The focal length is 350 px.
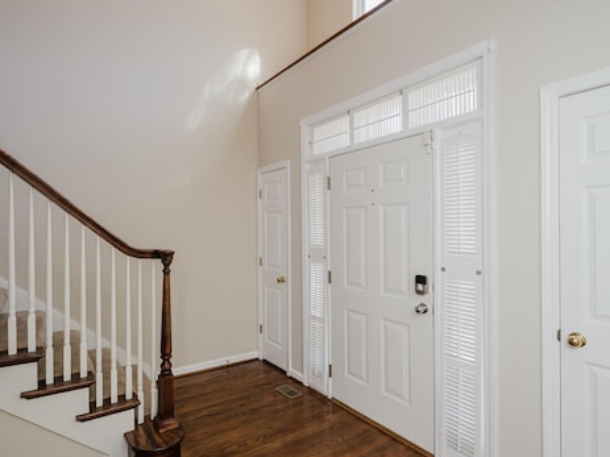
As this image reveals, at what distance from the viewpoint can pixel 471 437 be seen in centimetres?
215

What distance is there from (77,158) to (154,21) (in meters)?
1.58

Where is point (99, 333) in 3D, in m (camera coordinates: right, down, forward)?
(-1.30, 0.66, 2.09)

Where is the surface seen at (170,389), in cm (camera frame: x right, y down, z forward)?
(-90, 107, 226)

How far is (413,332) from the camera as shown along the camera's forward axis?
2468mm

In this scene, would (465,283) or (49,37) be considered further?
(49,37)

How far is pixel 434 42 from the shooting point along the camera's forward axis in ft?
7.55

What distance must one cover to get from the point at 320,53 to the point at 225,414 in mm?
3177

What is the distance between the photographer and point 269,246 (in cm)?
388

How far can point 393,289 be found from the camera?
2599mm

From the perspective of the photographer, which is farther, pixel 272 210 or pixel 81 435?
pixel 272 210

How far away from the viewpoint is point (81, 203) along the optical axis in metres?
3.00

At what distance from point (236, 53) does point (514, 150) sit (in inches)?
122

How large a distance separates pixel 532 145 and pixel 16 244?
12.2 feet

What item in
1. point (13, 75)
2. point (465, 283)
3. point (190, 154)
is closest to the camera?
point (465, 283)

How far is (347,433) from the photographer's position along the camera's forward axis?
257 cm

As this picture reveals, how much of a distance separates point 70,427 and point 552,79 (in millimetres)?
3234

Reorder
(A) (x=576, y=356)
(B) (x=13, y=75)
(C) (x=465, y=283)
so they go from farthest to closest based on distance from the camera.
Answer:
(B) (x=13, y=75) > (C) (x=465, y=283) > (A) (x=576, y=356)

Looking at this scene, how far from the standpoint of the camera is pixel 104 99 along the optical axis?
3117 mm

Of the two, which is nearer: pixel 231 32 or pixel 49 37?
pixel 49 37

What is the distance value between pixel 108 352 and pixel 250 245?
1793 mm

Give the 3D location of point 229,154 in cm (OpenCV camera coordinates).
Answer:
(-85, -82, 385)

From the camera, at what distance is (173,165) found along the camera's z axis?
350cm
